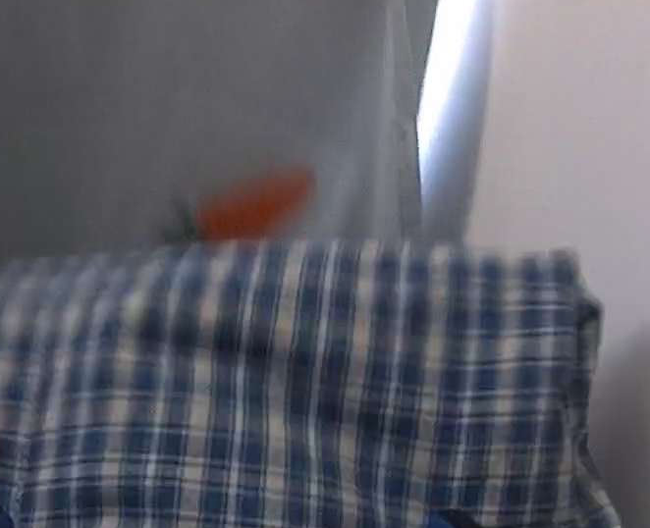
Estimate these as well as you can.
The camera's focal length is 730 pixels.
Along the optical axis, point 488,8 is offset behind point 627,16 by 7.8 centimetres.
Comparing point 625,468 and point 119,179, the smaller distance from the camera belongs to point 625,468.
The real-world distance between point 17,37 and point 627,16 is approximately 21.2 centimetres.
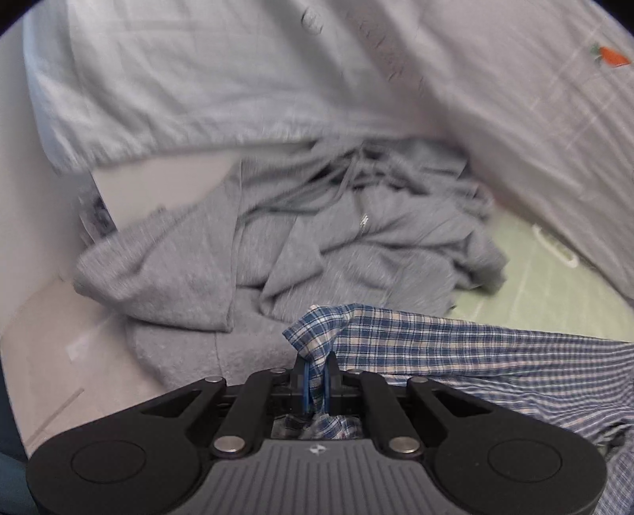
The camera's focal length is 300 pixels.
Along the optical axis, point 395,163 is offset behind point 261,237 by 5.3 centimetres.
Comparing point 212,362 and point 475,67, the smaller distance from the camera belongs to point 212,362.
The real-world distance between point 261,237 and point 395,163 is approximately 17.1 centimetres.
